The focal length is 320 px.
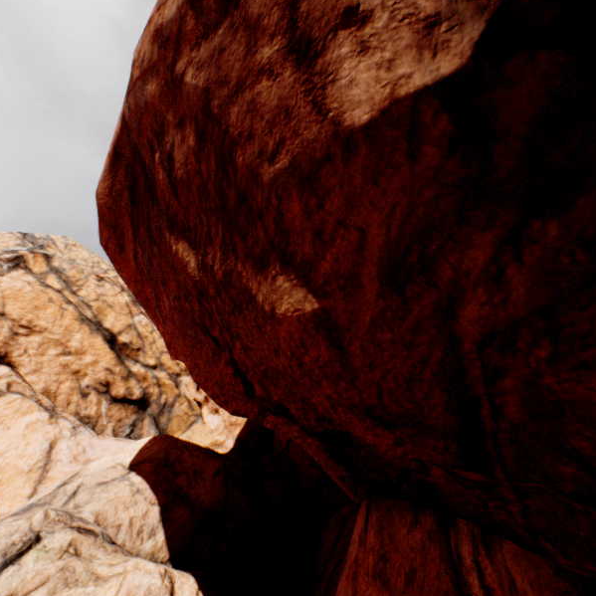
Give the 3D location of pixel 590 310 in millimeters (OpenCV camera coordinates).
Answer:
(1921, 87, 2042)

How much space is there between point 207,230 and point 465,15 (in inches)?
141

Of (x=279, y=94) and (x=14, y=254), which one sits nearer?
(x=279, y=94)

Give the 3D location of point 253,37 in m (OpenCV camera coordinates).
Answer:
(-0.47, -2.77, 3.46)

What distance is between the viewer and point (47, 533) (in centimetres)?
729

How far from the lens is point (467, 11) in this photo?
2519 millimetres

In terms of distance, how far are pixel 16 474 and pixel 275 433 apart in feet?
52.0

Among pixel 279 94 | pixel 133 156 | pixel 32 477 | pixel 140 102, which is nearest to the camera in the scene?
pixel 279 94

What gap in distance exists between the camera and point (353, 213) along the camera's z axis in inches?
115

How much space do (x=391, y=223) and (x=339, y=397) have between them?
6.88 feet

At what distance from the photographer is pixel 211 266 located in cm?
455

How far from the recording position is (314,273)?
11.0 feet

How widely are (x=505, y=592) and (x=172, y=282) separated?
23.5 ft

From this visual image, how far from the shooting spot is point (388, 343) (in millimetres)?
3205

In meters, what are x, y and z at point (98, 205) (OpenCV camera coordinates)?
(-4.24, -1.95, 6.91)

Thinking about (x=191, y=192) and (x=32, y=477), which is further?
(x=32, y=477)

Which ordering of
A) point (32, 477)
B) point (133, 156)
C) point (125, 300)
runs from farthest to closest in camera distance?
point (125, 300), point (32, 477), point (133, 156)

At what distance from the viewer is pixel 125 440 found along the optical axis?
637 inches

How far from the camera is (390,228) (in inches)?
110

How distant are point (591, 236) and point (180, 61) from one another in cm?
507

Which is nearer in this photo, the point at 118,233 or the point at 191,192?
the point at 191,192

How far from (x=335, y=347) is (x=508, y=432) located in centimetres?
185

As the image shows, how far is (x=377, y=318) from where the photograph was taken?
3153 mm
